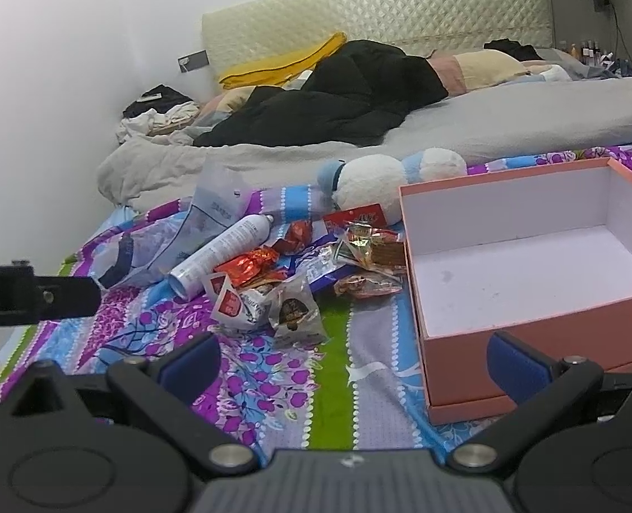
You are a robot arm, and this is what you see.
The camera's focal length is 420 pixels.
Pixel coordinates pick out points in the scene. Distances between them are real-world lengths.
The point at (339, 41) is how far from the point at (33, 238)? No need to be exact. About 157 centimeters
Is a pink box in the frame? Yes
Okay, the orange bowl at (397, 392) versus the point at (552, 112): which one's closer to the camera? I can't tell, because I don't see any orange bowl.
